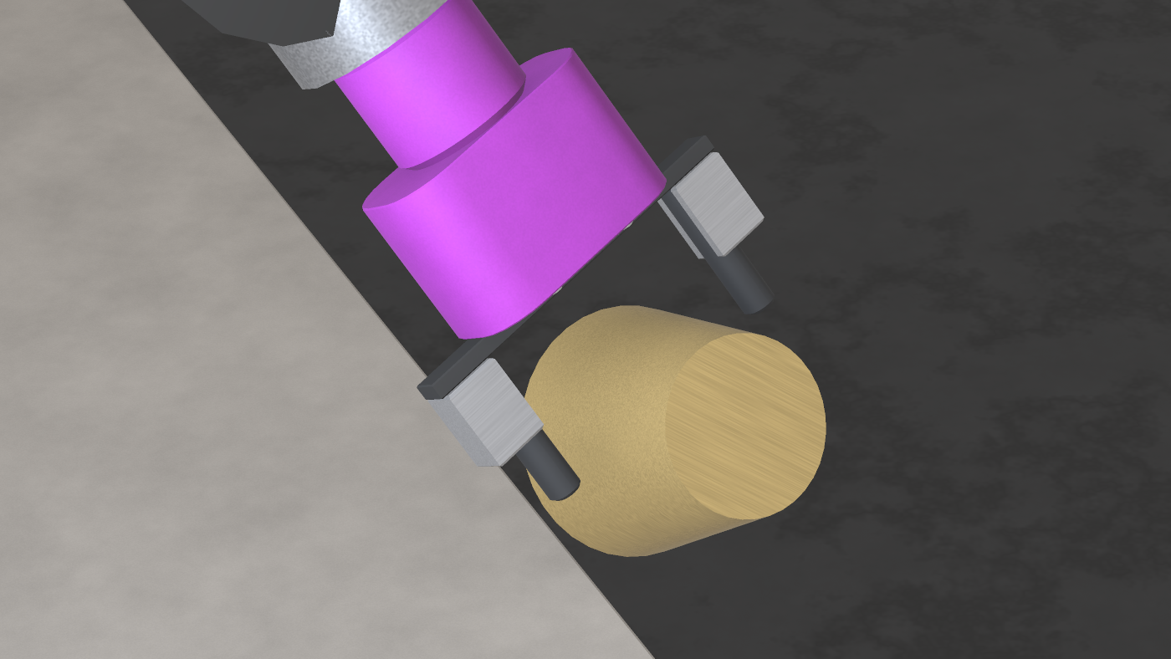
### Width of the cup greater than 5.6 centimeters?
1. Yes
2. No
1.

